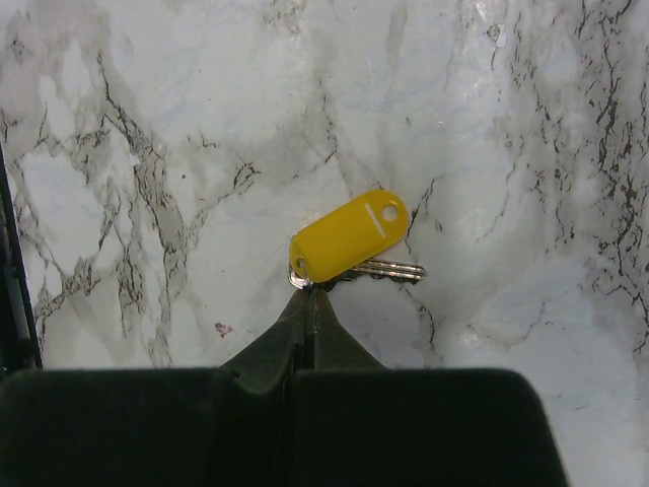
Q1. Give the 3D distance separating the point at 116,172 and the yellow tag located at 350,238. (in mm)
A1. 109

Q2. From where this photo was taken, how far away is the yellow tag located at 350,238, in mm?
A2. 147

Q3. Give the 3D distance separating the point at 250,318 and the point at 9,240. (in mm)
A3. 133

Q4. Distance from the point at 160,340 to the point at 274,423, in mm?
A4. 157

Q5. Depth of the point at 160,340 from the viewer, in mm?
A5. 188

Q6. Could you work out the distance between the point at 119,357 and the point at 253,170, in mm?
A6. 119

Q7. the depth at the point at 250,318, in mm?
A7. 174

